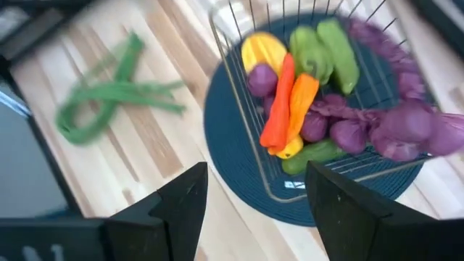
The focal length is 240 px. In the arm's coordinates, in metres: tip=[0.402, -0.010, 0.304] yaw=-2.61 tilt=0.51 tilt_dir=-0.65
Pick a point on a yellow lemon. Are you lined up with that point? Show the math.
Yellow lemon: pixel (262, 51)
Going straight down, the gripper lands at: (277, 162)
Error right in the picture ≈ -0.019 m
Error up in the picture ≈ 0.177 m
Picture right, in the arm's axes = (cos(yaw), sin(yaw)) = (cos(-2.61), sin(-2.61)) = (-0.862, -0.507)
Picture up, in the arm's axes = (-sin(yaw), cos(yaw)) = (0.507, -0.862)
Move = error right × picture right + error up × picture up = -0.019 × (-0.862, -0.507) + 0.177 × (0.507, -0.862) = (0.106, -0.143) m
Goal = tip + move = (0.402, -0.010) + (0.106, -0.143) = (0.508, -0.153) m
Length of the move = √(0.106² + (-0.143)²) = 0.178 m
Lined up (within 0.02 m)? 0.178 ≥ 0.02, so no
